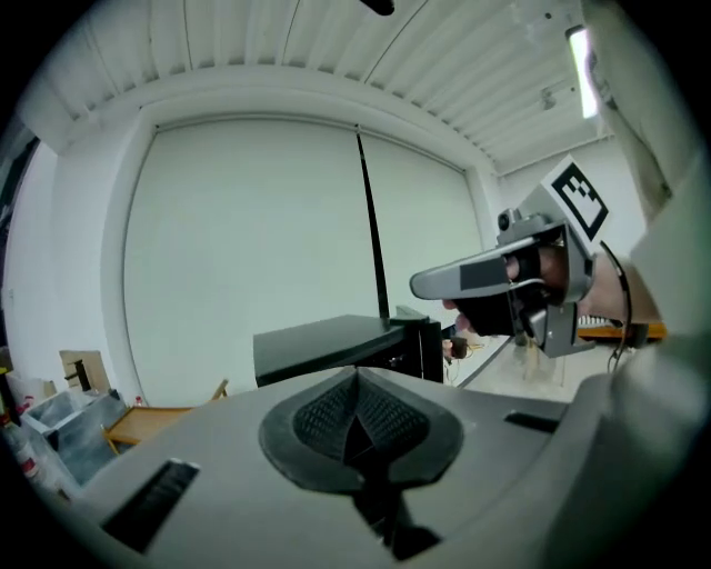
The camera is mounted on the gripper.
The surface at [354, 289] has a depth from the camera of 118.6 centimetres.
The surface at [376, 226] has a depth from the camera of 127.8 centimetres.
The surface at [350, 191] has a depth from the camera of 120.9 centimetres.
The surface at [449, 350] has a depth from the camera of 134.3 centimetres.
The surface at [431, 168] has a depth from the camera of 163.4 centimetres.
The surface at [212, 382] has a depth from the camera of 74.3 centimetres.
